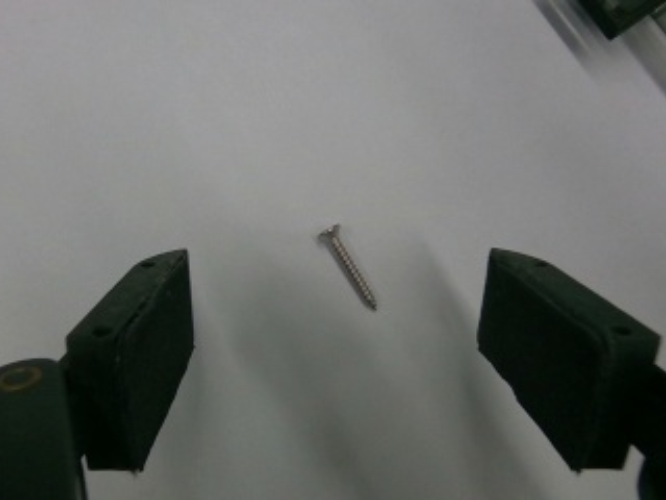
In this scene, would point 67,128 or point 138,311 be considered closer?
point 138,311

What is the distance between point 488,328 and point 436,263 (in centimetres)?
3.1

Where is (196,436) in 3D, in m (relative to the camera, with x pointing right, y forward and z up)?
(-0.034, 0.111, -0.047)

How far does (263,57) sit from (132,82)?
0.039 metres

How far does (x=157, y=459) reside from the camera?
0.109 metres

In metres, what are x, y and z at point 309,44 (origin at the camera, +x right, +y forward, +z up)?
(-0.007, 0.133, 0.061)

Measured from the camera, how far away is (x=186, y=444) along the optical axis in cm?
11.0

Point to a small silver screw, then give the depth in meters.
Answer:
(348, 269), 0.120 meters

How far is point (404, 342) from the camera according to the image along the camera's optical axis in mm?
119

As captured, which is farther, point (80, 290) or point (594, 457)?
point (80, 290)

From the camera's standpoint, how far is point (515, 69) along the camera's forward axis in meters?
0.136

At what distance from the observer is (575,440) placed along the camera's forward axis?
70mm

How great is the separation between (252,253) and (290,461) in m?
0.054

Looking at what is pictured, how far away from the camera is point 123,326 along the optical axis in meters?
0.064

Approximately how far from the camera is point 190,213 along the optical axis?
0.398 feet

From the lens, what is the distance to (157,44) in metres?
0.130
